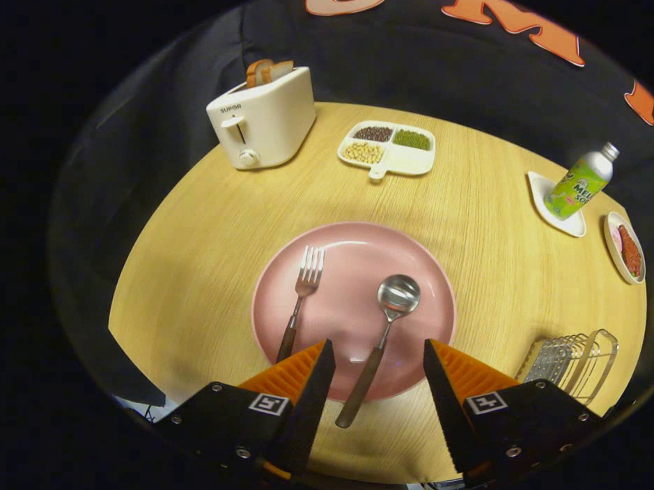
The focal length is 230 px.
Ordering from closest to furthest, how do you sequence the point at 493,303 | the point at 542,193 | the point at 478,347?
the point at 478,347 → the point at 493,303 → the point at 542,193

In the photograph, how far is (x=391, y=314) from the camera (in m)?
0.21

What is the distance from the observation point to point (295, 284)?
249 millimetres

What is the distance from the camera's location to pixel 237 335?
0.23 metres

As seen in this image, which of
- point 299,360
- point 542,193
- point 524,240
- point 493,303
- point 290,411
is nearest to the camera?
point 290,411

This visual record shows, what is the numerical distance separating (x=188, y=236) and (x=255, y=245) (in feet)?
0.45

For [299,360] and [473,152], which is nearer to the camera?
[299,360]

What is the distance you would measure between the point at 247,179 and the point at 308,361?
0.34 m

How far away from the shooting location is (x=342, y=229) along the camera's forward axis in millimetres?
259

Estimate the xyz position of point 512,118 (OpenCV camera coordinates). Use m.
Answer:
(0.431, -0.385, 0.342)

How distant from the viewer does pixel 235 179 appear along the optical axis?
1.204 feet

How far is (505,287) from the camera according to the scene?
21.3cm

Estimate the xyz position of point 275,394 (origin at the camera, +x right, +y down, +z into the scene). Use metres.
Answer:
(-0.029, 0.077, 0.081)

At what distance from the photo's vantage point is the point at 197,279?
0.28 m

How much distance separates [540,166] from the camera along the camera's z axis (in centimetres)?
30.6

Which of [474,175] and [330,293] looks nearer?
[330,293]

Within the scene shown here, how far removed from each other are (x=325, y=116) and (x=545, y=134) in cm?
56.5

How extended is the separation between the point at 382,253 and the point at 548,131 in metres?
0.59

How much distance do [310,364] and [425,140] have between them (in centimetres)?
42.7

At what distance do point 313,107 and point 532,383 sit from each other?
1.771 feet

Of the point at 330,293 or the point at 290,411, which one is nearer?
the point at 290,411

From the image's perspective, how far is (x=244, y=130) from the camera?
0.899ft

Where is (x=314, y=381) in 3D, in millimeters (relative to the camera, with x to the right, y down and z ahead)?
(-11, 79, 98)
